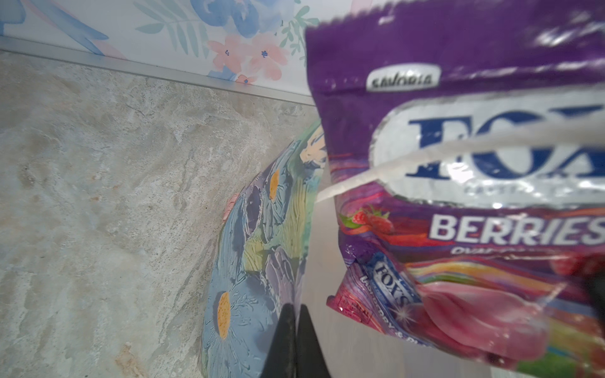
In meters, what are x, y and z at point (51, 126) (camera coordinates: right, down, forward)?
(-0.332, -0.086, 0.285)

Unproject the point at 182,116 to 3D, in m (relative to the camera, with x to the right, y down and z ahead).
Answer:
(-0.196, -0.124, 0.361)

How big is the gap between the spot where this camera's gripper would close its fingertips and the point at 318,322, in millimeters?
207

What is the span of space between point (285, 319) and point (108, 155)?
0.360 meters

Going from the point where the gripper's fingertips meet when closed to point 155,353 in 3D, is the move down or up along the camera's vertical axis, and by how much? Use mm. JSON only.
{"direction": "down", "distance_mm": 136}

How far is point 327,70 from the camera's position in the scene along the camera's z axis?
64mm

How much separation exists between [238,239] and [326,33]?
133 mm

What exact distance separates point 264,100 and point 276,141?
8.7 centimetres

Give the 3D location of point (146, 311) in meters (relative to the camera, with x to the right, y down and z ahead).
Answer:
(-0.195, 0.141, 0.273)

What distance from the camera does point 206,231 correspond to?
1.075 ft

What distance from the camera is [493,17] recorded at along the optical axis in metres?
0.048

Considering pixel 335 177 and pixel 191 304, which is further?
pixel 191 304

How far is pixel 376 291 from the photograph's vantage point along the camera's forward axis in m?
0.113

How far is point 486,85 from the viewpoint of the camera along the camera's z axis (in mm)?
52

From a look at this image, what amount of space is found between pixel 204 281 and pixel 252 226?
0.718 feet

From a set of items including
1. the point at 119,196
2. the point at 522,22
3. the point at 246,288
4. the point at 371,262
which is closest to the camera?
the point at 522,22

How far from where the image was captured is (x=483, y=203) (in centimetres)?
6.5

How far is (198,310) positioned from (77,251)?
163 mm

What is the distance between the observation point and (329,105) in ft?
0.231

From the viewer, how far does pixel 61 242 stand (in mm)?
259

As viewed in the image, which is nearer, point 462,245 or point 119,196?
point 462,245

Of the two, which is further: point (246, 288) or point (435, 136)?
point (246, 288)

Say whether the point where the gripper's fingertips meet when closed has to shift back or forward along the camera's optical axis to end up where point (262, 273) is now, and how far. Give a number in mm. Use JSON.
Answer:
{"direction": "forward", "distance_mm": 29}

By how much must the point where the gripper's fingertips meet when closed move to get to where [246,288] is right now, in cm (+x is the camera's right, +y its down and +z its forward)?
(-3.2, 0.5, 4.2)

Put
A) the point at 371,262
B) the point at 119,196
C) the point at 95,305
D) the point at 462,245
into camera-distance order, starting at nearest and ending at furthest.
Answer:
the point at 462,245, the point at 371,262, the point at 95,305, the point at 119,196

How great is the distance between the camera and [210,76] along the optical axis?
0.420 m

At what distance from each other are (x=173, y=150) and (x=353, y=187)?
34.5cm
